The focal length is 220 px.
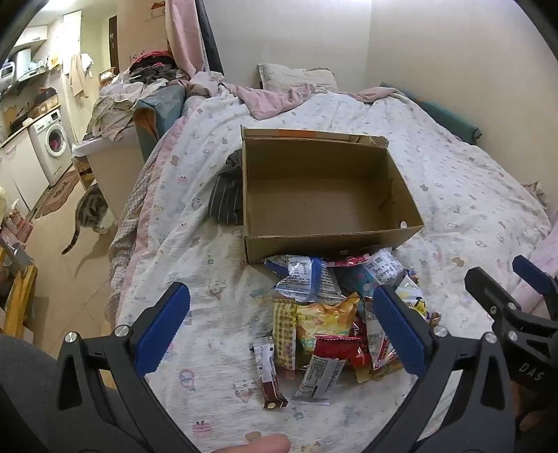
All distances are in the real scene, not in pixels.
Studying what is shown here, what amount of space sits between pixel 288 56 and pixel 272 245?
173.7 cm

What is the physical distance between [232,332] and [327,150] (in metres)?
0.340

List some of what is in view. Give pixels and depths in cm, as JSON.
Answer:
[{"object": "open cardboard box", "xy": [324, 194], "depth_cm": 42.6}]

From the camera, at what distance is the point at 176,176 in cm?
41.1

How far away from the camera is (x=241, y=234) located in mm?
370

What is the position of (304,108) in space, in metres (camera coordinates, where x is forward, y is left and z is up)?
(0.879, -0.112, 0.527)

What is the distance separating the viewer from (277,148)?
1.188 ft

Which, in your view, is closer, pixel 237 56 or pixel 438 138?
pixel 438 138

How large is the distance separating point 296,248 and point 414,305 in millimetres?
169

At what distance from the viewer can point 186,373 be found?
7.65 inches

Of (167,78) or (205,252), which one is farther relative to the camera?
(167,78)

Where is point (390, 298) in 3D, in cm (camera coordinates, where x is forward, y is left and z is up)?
(8.7, -5.2, -3.5)

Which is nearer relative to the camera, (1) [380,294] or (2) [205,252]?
(1) [380,294]

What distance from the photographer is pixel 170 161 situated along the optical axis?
0.410 metres

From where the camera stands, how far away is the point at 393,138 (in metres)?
0.701

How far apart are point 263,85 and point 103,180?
48.70 inches

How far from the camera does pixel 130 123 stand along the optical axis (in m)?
0.569

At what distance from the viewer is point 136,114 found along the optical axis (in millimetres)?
380
